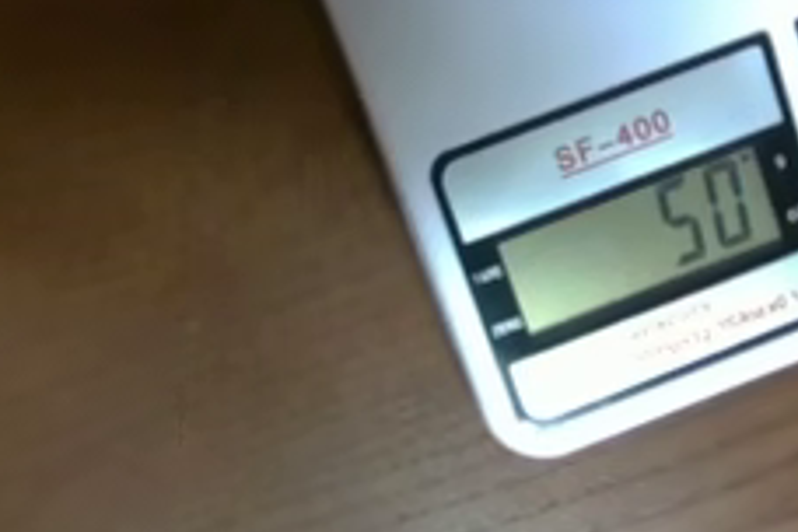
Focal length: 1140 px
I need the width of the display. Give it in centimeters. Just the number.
1.8

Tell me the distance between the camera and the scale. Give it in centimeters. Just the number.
21.0

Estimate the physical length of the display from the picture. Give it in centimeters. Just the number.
5.1

